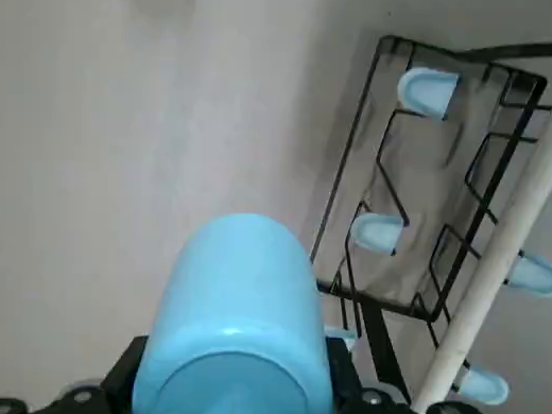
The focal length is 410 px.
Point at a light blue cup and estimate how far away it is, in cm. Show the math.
Position in the image: (234, 389)
Edges: (149, 341), (324, 341)
Span in pixels = 324 - 149 = 175 px
Physical span ≈ 5.1 cm
Distance from the camera = focal length · physical span / span in pixels = 410 · 5.1 / 175 = 11.9 cm
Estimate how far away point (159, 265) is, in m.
0.408
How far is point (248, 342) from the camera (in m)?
0.108
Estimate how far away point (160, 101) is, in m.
0.358
